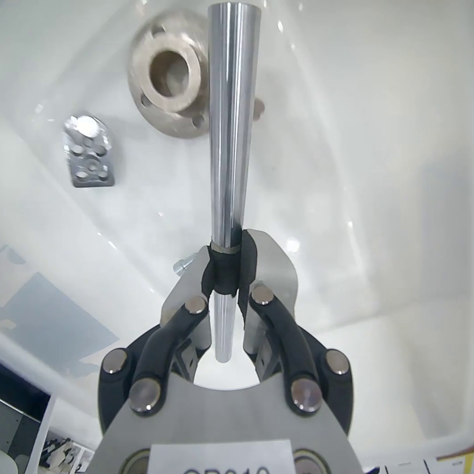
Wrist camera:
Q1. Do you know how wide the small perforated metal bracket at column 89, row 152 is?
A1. about 2.7 cm

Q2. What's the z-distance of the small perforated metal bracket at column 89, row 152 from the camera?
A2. about 13.3 cm

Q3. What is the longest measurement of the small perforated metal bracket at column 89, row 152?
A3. about 4.4 cm

